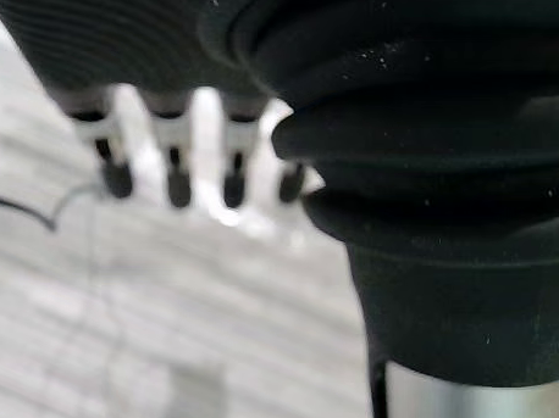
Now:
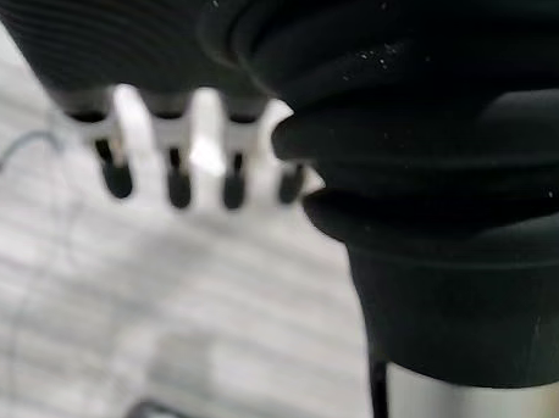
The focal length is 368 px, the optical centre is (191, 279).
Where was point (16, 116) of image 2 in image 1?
[70, 180]
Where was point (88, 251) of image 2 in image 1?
[127, 309]
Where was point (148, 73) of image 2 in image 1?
on the gripper
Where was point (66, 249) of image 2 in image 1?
[107, 306]
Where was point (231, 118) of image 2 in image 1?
on the gripper
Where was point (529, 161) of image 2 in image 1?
on the gripper
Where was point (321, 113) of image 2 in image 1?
on the gripper
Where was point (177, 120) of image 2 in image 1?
on the gripper
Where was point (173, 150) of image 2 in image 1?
on the gripper
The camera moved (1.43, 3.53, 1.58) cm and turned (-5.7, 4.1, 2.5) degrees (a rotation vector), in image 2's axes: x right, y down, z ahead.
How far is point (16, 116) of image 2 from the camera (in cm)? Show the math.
In image 1: (70, 180)
Lens distortion: small
Without the rotation = (70, 180) rotated by (5.7, -4.1, -2.5) degrees = (30, 143)
Disparity in y = 143 - 116 = 27 px
Pixels from centre = 143 - 279 = -136 px
Depth = (focal length × move down - pixels from centre × move ahead) / disparity = (368 × 3.53 - (-136) × 1.58) / 27 = (1299.04 - (-214.88)) / 27 = 1513.92 / 27 = 56.1 cm
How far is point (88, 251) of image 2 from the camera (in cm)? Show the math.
In image 1: (127, 309)
Lens distortion: small
Without the rotation = (127, 309) rotated by (5.7, -4.1, -2.5) degrees = (100, 276)
Disparity in y = 276 - 251 = 25 px
Pixels from centre = 276 - 279 = -3 px
Depth = (focal length × move down - pixels from centre × move ahead) / disparity = (368 × 3.53 - (-3) × 1.58) / 25 = (1299.04 - (-4.74)) / 25 = 1303.78 / 25 = 52.2 cm
